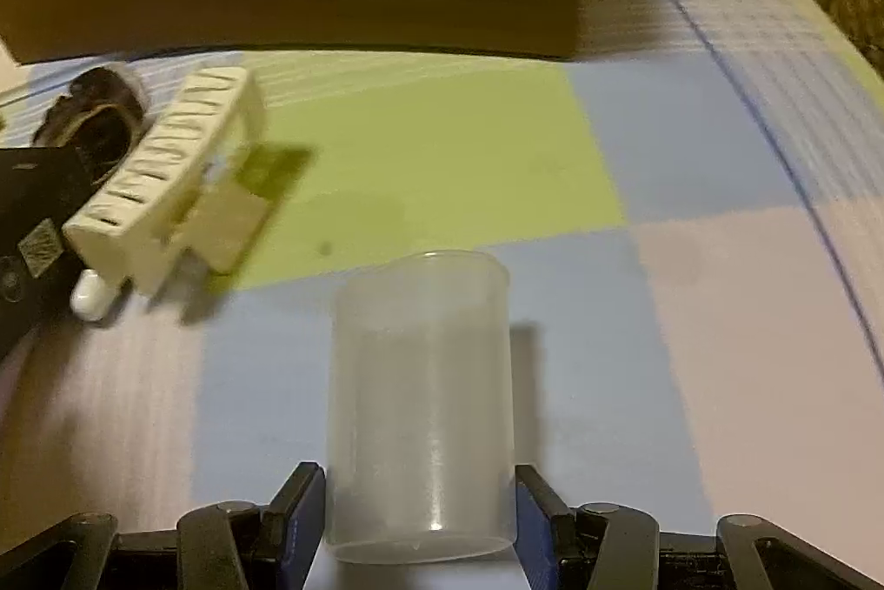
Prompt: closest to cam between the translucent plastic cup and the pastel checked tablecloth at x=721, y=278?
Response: translucent plastic cup

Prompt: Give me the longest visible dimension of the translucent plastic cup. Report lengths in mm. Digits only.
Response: 67

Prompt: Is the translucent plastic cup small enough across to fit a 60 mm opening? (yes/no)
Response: yes

